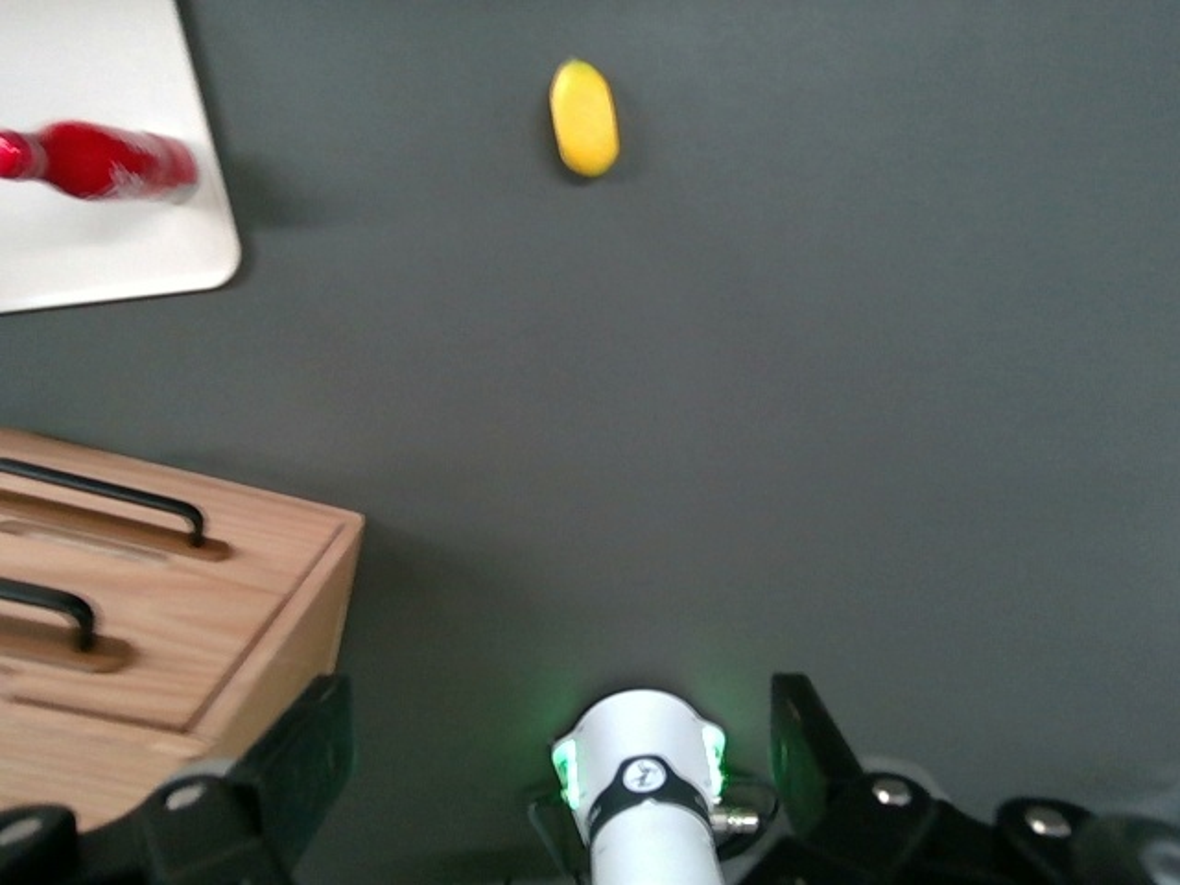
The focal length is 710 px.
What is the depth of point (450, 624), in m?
0.72
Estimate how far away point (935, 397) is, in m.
0.68
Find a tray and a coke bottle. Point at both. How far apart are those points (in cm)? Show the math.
Tray: pixel (111, 259), depth ≈ 59.1 cm
Coke bottle: pixel (93, 161), depth ≈ 45.2 cm
Gap in the image plane ≈ 8.8 cm
Depth gap = 59.1 − 45.2 = 13.9 cm
Straight-line distance = √(gap in the image plane² + depth gap²) = √(8.8² + 13.9²) = 16.5 cm
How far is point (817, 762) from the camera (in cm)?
10.3
